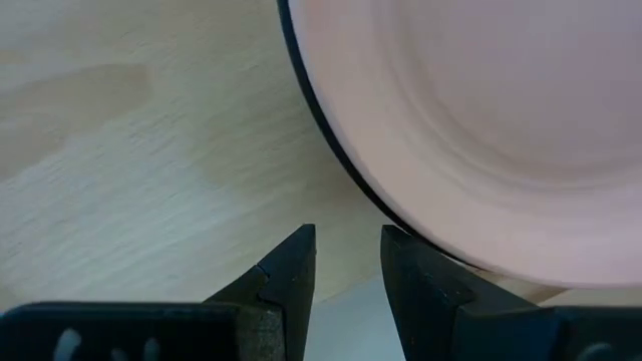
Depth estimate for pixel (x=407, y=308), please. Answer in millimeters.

82

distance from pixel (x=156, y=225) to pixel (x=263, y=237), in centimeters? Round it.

5

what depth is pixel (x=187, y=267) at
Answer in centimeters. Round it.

14

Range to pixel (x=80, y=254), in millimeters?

141

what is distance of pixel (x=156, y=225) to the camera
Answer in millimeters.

139

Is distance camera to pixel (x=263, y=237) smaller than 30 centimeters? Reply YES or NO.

YES

